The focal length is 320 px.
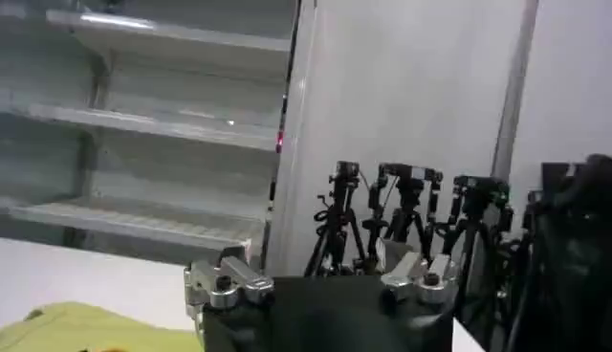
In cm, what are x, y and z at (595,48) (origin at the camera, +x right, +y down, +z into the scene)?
(146.3, -68.5, 161.0)

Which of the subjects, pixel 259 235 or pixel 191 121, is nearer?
pixel 259 235

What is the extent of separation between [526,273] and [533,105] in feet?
2.95

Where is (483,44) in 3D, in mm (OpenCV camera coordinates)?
(898, -711, 1622)

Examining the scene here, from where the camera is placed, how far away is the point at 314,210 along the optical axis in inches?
63.60

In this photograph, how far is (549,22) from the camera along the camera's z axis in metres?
1.61

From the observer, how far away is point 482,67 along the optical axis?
64.11 inches

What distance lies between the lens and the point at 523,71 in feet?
5.33

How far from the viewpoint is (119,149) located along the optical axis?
4.799ft

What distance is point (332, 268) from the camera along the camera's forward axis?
1.10m

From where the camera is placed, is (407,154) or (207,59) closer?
(207,59)

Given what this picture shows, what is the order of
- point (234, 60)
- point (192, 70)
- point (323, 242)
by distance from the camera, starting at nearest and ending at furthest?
1. point (323, 242)
2. point (234, 60)
3. point (192, 70)

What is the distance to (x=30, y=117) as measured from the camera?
3.718ft

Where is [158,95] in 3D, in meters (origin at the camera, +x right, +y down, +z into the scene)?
(-0.717, -0.411, 1.489)

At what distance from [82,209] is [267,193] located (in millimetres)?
723

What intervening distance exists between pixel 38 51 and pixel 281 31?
3.118 ft

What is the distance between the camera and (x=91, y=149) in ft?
4.77

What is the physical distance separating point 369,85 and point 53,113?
1348 millimetres

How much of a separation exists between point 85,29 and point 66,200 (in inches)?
27.33

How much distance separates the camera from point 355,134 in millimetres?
1631

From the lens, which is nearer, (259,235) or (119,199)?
(259,235)

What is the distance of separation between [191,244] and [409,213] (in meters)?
0.81

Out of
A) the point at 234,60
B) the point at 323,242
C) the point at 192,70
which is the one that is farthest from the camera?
the point at 192,70
